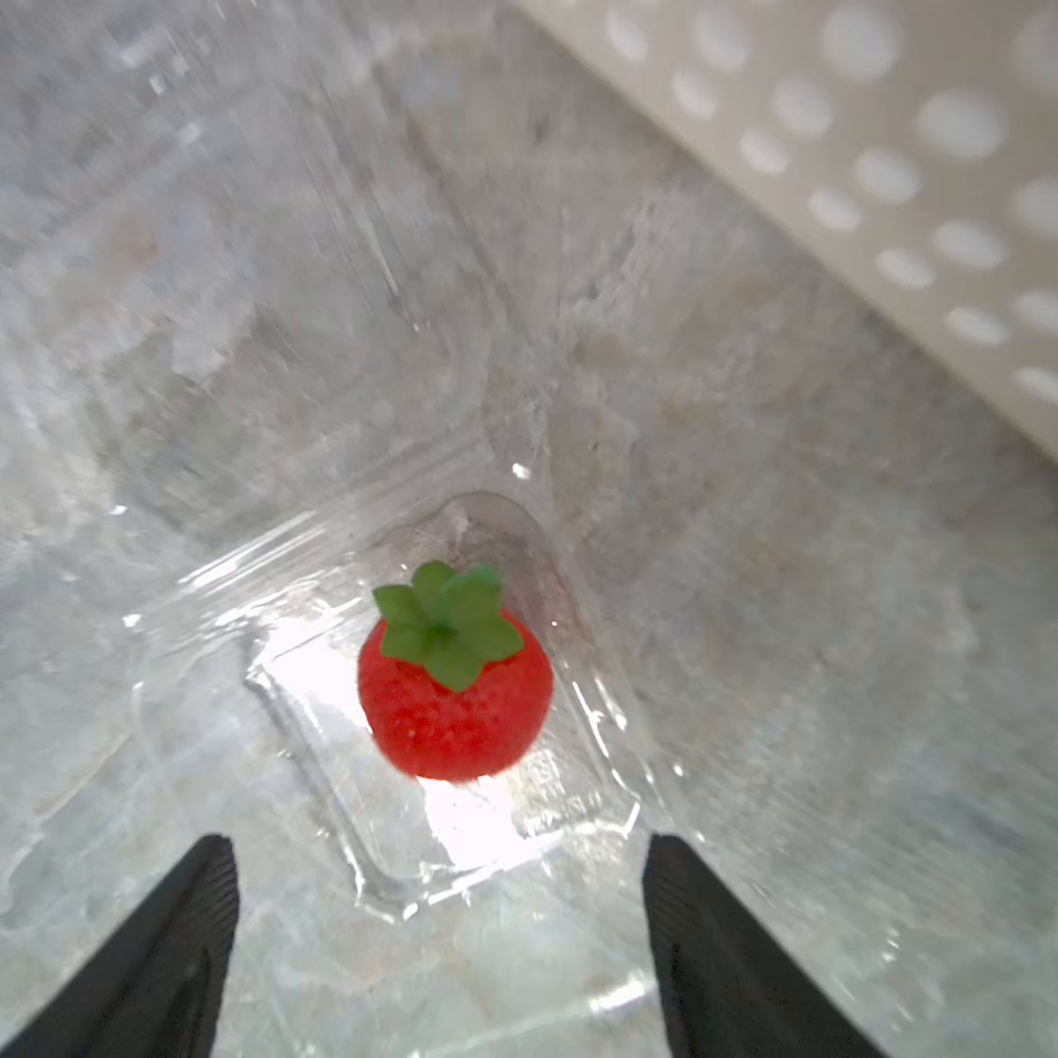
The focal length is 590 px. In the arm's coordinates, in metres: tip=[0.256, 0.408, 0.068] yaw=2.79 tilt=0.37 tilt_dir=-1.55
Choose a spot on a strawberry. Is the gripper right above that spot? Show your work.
Strawberry: at (455, 670)
Where the gripper would land: (471, 781)
Gap right in the image ≈ -0.003 m
Gap up in the image ≈ 0.022 m
Image right, in the arm's axes = (cos(yaw), sin(yaw)) = (cos(2.79), sin(2.79)) = (-0.939, 0.344)
Image up, in the arm's axes = (-sin(yaw), cos(yaw)) = (-0.344, -0.939)
Move = gap right · image right + gap up · image up = -0.003 · (-0.939, 0.344) + 0.022 · (-0.344, -0.939) = (-0.005, -0.022) m
Target = tip + move = (0.256, 0.408) + (-0.005, -0.022) = (0.251, 0.386) m
Length of the move = √((-0.005)² + (-0.022)²) = 0.023 m
Lined up (within 0.02 m)? 0.023 ≥ 0.02, so no
